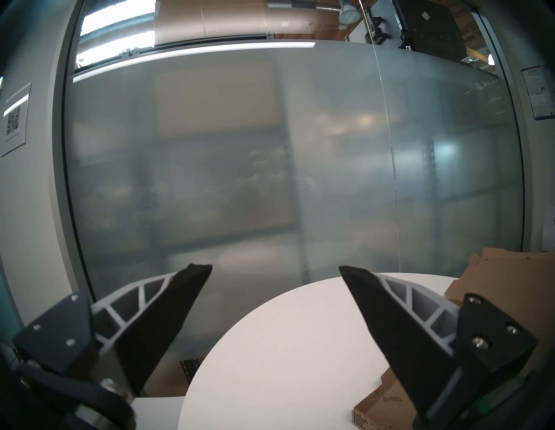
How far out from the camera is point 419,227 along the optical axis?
981 millimetres

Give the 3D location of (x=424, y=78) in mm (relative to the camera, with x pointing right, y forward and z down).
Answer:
(753, 912, -689)

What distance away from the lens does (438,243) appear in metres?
1.012

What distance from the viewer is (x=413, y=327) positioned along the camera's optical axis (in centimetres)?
6.0

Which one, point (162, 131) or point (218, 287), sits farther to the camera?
point (218, 287)

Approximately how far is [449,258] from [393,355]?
134.1 cm

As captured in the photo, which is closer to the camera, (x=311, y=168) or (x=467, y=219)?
(x=311, y=168)

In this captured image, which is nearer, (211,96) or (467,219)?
(211,96)

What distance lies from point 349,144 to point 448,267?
2.905 feet

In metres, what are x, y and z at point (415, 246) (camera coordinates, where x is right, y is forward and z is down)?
(0.695, 0.989, 0.161)

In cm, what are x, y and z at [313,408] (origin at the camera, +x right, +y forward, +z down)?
(6.7, 32.5, 35.0)

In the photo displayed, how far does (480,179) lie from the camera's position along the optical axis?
1030 mm

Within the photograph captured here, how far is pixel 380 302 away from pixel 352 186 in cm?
89.1

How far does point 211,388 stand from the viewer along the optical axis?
0.390 metres

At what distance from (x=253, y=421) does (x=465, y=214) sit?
135.8 cm

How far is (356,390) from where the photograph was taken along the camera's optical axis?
0.344 metres

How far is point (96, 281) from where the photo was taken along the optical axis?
2.501ft

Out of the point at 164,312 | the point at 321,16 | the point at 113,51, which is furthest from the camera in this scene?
the point at 321,16

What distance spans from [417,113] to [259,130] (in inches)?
30.36

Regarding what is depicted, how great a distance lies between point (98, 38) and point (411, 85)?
1501 mm

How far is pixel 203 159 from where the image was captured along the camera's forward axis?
795mm

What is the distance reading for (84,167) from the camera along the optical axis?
2.334 ft

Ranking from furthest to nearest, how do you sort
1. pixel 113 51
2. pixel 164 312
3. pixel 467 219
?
1. pixel 467 219
2. pixel 113 51
3. pixel 164 312
